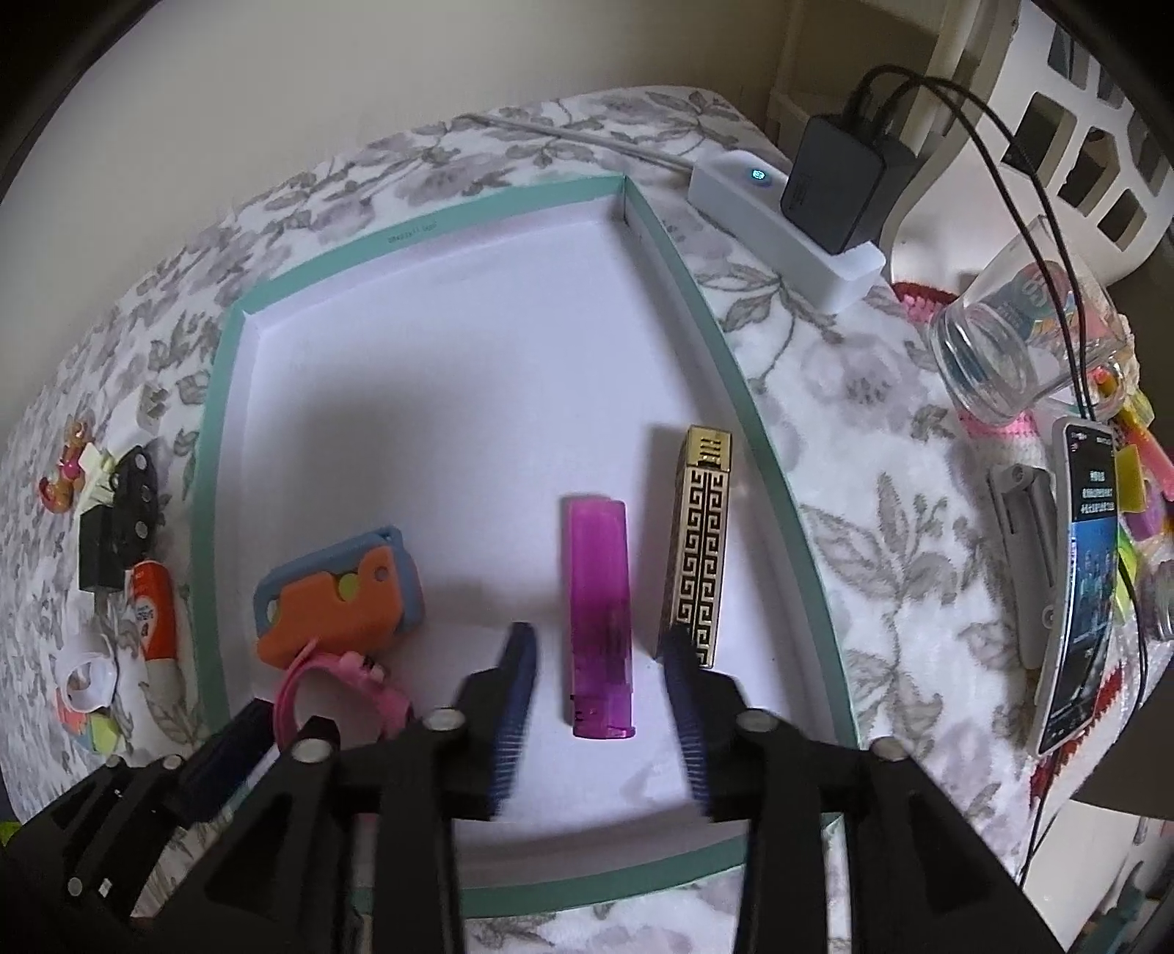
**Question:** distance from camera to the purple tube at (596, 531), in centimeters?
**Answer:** Its depth is about 15.0 cm.

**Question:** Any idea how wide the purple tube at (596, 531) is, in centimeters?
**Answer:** Roughly 1.9 cm.

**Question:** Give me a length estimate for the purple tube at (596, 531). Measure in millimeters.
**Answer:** About 80 mm.

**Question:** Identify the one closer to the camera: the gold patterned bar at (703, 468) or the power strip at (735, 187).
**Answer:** The gold patterned bar, I think.

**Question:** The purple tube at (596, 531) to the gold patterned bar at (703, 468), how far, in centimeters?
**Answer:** Roughly 4.1 cm.

